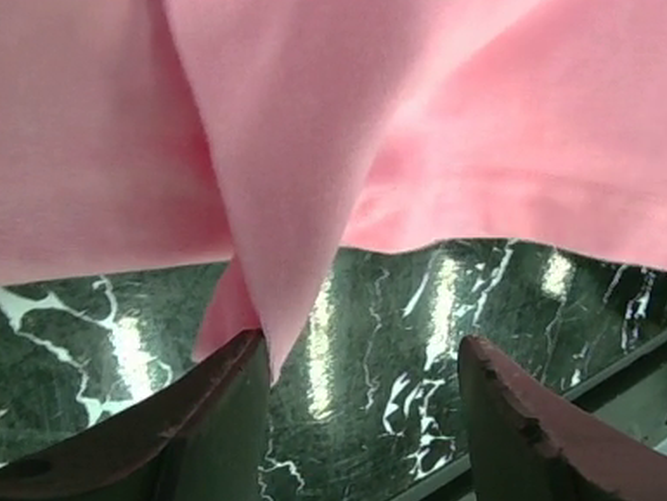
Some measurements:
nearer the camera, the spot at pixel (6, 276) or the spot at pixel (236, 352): the spot at pixel (236, 352)
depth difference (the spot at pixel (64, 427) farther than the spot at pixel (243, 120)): 4.1 cm
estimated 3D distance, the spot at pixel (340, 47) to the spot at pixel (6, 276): 8.6 cm
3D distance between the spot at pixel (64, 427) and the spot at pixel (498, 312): 17.6 cm
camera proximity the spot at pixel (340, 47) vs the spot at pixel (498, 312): the spot at pixel (340, 47)
